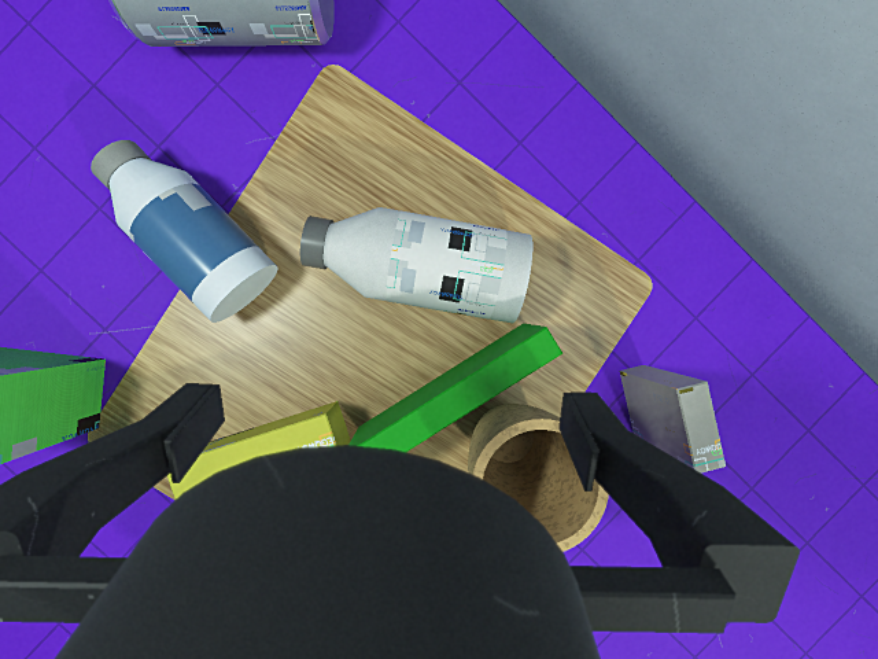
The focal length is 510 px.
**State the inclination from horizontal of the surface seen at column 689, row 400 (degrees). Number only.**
1

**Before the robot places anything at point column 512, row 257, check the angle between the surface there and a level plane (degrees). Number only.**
19

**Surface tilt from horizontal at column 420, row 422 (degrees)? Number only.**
0

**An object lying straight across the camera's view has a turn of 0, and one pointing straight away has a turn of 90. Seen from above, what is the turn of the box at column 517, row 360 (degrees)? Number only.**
32

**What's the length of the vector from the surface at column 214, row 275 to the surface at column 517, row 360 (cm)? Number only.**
17.2

